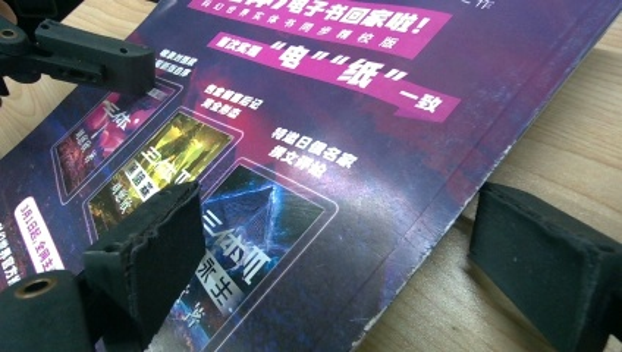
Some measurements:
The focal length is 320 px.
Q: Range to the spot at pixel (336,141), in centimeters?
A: 10.3 cm.
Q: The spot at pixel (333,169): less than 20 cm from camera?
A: Yes.
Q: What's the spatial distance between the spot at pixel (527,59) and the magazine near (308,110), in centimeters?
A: 7.0 cm.
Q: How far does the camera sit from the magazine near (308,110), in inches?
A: 4.4 in.
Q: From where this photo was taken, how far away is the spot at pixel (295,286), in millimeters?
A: 86 mm.
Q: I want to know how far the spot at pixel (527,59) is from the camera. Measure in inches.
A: 3.8 in.
